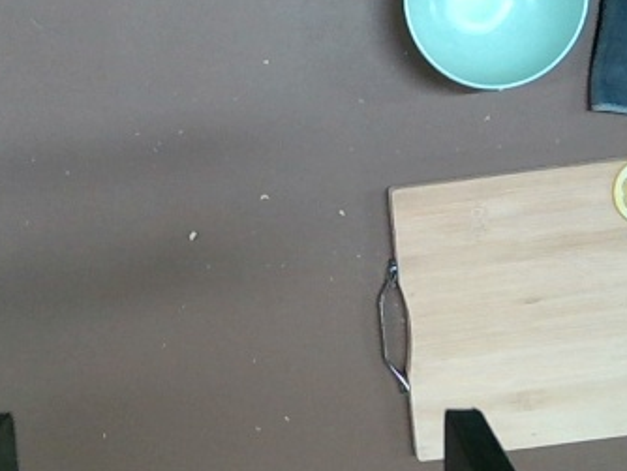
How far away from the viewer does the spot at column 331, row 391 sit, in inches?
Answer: It's 24.9 in away.
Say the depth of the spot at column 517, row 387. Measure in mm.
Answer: Maybe 629 mm.
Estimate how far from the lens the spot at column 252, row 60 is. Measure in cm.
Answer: Maybe 56.1 cm.
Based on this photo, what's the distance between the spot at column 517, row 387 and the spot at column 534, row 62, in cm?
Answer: It comes to 27.1 cm.
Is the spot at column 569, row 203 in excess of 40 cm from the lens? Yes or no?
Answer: yes
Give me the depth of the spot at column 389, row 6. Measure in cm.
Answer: About 55.6 cm.
